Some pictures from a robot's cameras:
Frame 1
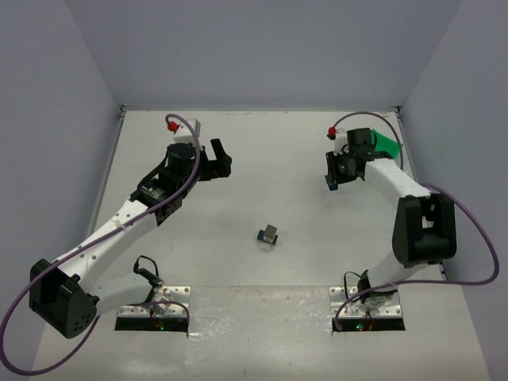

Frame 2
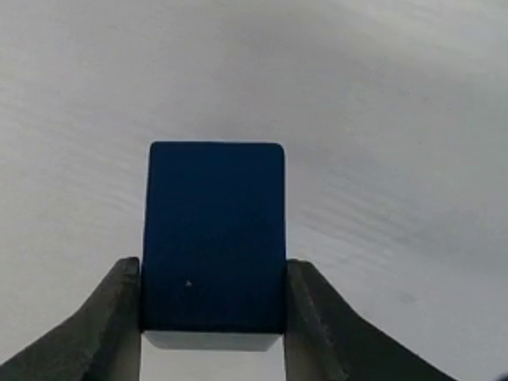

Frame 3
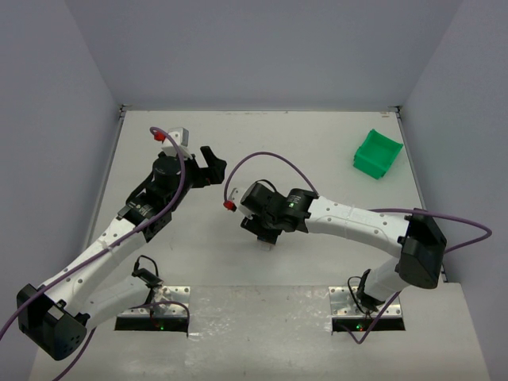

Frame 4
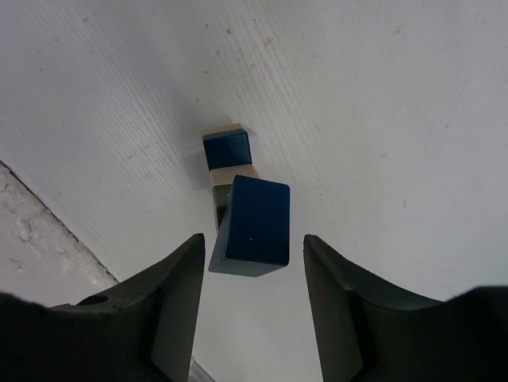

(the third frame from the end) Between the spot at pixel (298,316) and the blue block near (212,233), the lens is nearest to the spot at pixel (298,316).
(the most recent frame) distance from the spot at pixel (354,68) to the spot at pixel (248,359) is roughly 31.4 centimetres
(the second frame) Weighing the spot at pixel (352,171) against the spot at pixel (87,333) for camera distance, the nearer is the spot at pixel (87,333).
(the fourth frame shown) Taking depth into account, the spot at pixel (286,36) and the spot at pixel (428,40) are 11.6 centimetres apart.
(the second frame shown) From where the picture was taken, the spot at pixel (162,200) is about 14.3 centimetres away.
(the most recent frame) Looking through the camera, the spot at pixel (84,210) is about 24.0 centimetres away.
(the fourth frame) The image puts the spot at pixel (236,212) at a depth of 13.8 centimetres.
